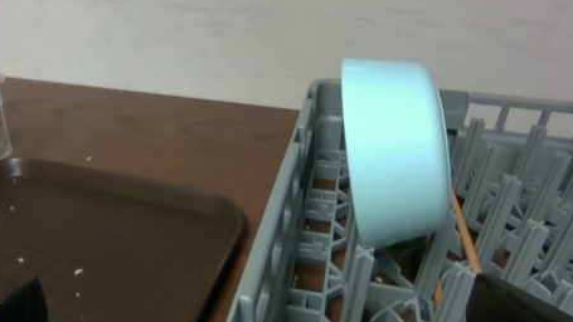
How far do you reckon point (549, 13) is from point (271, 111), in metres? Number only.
0.377
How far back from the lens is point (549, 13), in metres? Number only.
0.517
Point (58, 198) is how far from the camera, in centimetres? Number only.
39.7
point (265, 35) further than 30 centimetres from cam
Yes
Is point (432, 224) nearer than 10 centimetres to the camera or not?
No
